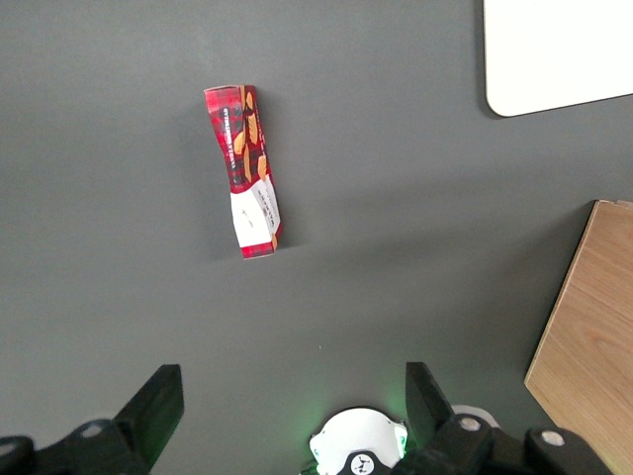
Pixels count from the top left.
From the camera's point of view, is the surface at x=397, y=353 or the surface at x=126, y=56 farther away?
The more distant is the surface at x=397, y=353.
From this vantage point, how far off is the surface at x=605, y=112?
Approximately 549 millimetres.
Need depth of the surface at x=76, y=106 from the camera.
521 millimetres, roughly.
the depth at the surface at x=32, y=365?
665 millimetres from the camera.
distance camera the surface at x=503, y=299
It's roughly 650 millimetres from the lens.
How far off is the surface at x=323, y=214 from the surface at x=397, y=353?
It comes to 290 millimetres.
